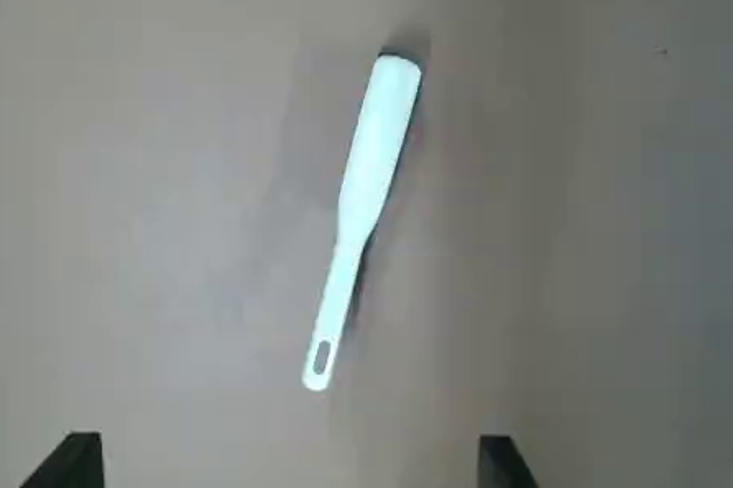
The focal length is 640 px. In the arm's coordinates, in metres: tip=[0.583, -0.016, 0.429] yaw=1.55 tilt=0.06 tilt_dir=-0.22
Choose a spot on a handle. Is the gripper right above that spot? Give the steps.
Handle: at (342, 278)
Where the gripper would land: (333, 205)
Error right in the picture ≈ 0.008 m
Error up in the picture ≈ -0.054 m
Picture right, in the arm's axes = (cos(yaw), sin(yaw)) = (cos(1.55), sin(1.55)) = (0.021, 1.000)
Picture up, in the arm's axes = (-sin(yaw), cos(yaw)) = (-1.000, 0.021)
Move = error right · picture right + error up · picture up = 0.008 · (0.021, 1.000) + (-0.054) · (-1.000, 0.021) = (0.054, 0.007) m
New position = tip + move = (0.583, -0.016) + (0.054, 0.007) = (0.637, -0.009) m
Length of the move = √(0.054² + 0.007²) = 0.054 m
Lined up (within 0.02 m)? 0.054 ≥ 0.02, so no
